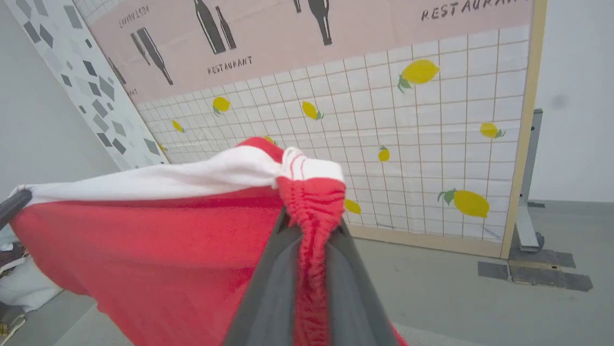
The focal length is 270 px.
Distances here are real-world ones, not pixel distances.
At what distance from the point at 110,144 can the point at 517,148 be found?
5.397 ft

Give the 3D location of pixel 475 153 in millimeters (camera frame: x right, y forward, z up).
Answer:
(377, 599, 43)

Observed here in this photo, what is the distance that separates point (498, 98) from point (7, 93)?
1875 millimetres

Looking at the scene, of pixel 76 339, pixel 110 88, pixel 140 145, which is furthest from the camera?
pixel 140 145

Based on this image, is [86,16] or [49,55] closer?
[86,16]

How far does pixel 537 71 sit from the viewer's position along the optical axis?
1.537ft

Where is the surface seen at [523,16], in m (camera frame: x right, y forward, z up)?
(0.363, 0.433, 0.261)

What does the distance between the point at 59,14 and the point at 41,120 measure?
0.609 metres

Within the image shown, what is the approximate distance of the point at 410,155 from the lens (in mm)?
670

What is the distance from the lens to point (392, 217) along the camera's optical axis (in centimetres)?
81.9

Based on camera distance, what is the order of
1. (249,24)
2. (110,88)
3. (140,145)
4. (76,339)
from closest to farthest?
1. (76,339)
2. (249,24)
3. (110,88)
4. (140,145)

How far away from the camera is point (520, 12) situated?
1.416ft

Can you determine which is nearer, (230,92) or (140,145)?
(230,92)

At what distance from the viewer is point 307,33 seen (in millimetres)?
601

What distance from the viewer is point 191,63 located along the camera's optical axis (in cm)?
79.4

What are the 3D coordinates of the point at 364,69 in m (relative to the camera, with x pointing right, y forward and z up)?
(0.130, 0.596, 0.232)

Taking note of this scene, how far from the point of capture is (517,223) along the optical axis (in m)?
0.724

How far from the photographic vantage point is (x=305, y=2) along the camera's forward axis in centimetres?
56.4

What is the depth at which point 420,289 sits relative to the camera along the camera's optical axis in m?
0.759

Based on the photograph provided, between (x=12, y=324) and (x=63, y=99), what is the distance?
110.4 cm

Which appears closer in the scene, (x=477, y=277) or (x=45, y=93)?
(x=477, y=277)

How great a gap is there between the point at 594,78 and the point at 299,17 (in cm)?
66.6

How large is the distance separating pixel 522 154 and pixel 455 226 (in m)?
0.264
